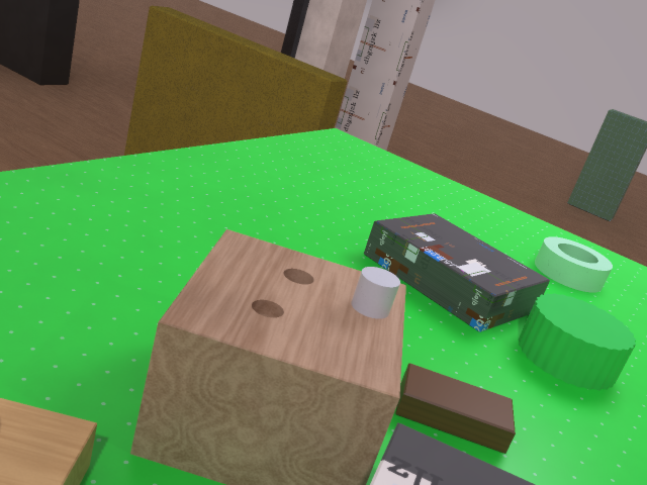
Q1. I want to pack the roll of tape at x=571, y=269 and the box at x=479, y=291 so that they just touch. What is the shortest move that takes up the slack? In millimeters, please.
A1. 71

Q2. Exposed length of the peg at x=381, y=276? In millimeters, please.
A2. 15

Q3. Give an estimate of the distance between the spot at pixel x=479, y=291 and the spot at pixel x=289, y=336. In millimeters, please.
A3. 199

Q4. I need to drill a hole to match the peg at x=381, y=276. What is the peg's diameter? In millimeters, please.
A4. 16

